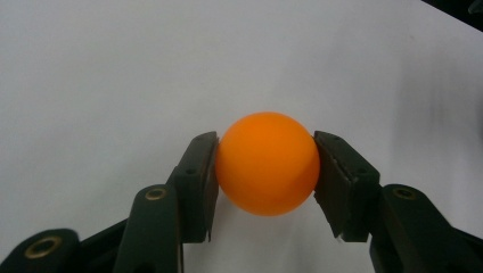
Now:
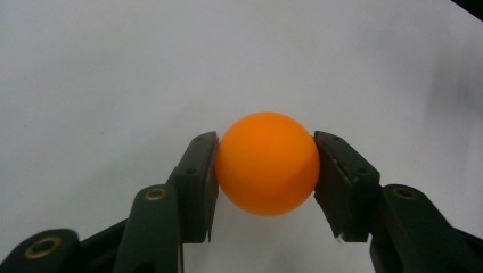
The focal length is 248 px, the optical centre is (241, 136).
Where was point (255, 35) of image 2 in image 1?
[154, 93]
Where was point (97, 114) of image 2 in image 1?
out of view
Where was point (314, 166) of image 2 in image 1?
on the gripper
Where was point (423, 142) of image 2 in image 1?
hidden
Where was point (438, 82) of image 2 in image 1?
[405, 106]
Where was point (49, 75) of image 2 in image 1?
out of view
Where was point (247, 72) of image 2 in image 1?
[137, 152]
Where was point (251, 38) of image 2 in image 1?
[147, 97]
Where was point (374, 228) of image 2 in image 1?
on the gripper
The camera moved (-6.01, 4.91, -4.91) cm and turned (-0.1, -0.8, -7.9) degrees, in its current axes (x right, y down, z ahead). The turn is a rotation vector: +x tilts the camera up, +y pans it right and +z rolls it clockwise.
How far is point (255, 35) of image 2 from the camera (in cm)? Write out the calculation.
In image 1: (154, 93)
Lens distortion: small
With the camera's turn undone = (154, 93) rotated by (0.1, 0.8, 7.9) degrees = (165, 81)
Parallax in x = 165 - 255 = -90 px
Pixels from centre = 165 - 241 = -76 px
Depth = (focal length * move right - pixels from centre * move ahead) / parallax = (248 * (-6.01) - (-76) * (-4.91)) / (-90) = (-1490.48 - 373.16) / (-90) = -1863.64 / (-90) = 20.7 cm
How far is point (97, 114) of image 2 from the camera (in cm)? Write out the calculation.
In image 1: out of view, so can't triangulate
Depth: about 14.0 cm
